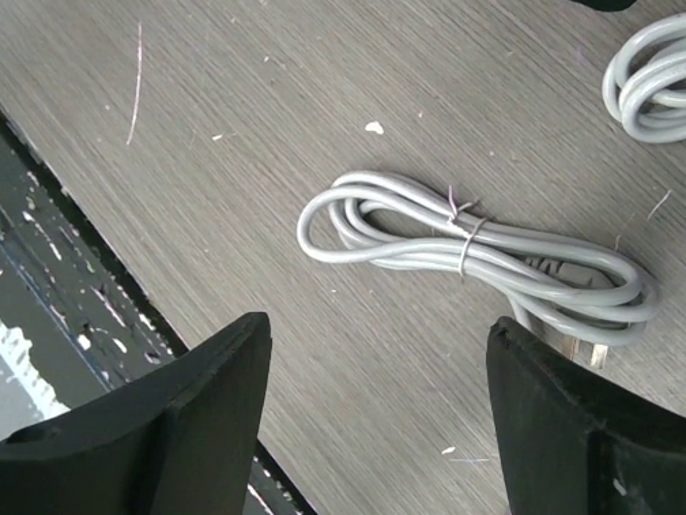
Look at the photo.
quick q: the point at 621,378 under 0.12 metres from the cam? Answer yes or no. no
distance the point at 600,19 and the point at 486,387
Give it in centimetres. 19.5 centimetres
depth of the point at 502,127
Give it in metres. 0.299 metres
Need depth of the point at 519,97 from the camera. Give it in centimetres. 29.5 centimetres
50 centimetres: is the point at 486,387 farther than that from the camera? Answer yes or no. no
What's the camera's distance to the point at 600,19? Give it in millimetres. 275 millimetres
